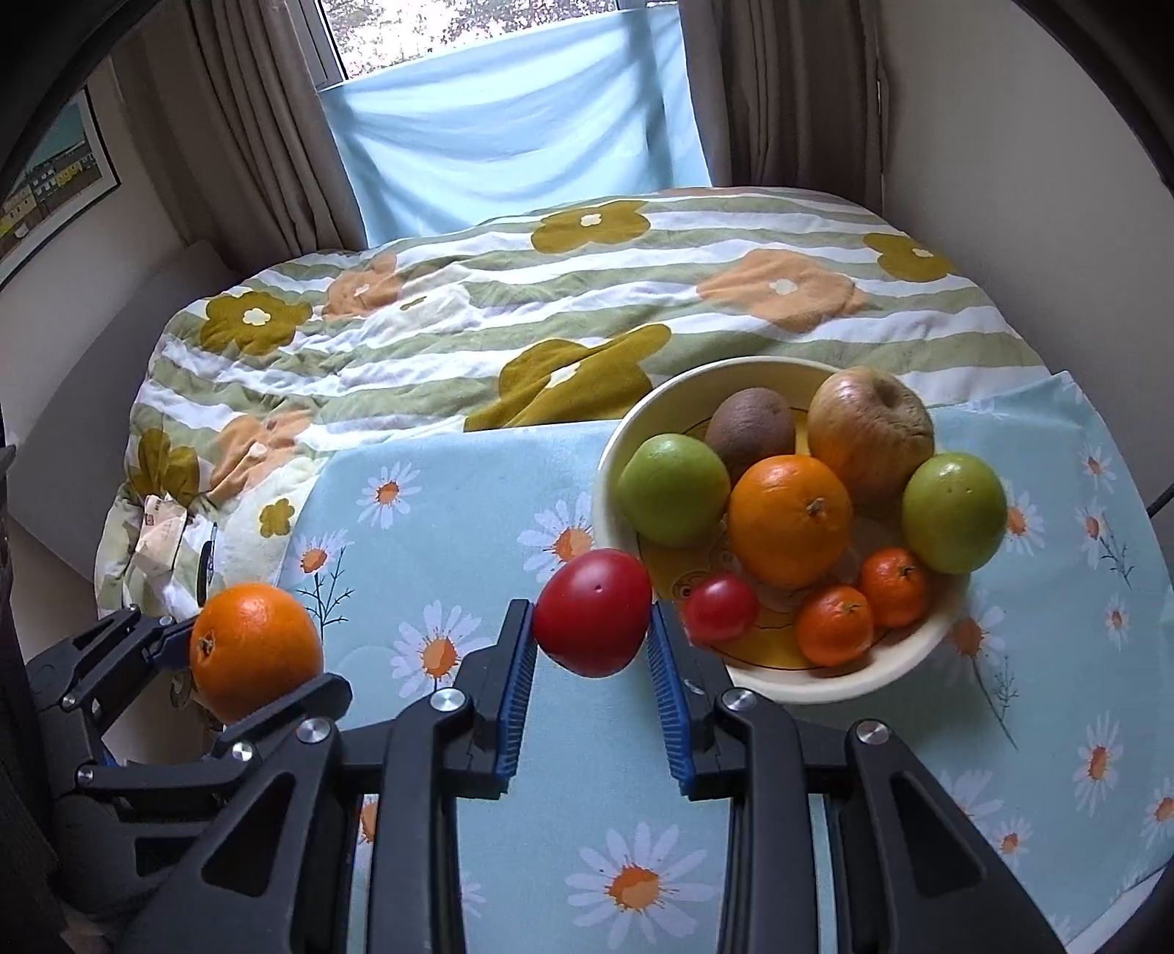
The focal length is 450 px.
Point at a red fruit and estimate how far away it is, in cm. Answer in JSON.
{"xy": [593, 610], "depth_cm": 10.7}
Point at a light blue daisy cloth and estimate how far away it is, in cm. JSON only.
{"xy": [511, 511], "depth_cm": 27.0}
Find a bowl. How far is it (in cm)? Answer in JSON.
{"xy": [764, 660], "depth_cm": 18.4}
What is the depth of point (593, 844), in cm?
15.8
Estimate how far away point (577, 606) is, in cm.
10.8
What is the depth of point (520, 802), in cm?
17.5
